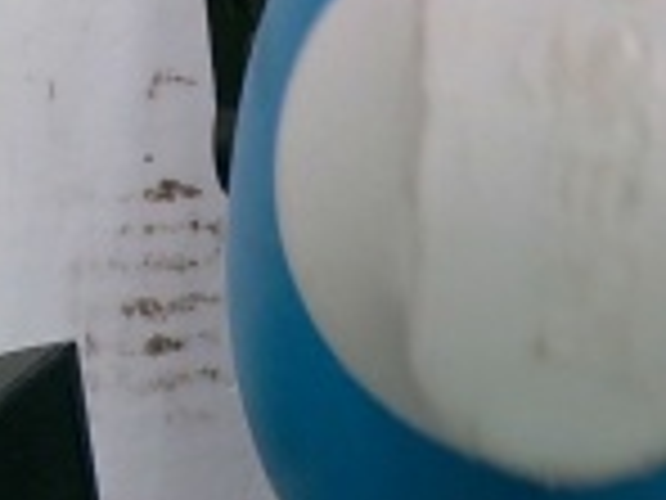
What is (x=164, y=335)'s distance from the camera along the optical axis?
293 mm

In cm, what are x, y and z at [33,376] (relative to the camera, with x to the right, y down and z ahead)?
(-2.7, 1.2, 9.2)

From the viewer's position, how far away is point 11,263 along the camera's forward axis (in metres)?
0.302

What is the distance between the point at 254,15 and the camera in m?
0.155

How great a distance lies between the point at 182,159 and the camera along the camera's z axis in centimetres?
30.2

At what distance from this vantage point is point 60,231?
0.302 metres

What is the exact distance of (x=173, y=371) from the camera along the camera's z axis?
0.953 ft

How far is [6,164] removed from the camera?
308mm

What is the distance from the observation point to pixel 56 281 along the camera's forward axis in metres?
0.299

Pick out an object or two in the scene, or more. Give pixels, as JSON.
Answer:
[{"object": "pale disc", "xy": [564, 186]}]

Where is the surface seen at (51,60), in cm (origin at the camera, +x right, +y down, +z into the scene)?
(-8.2, -5.5, 31.2)
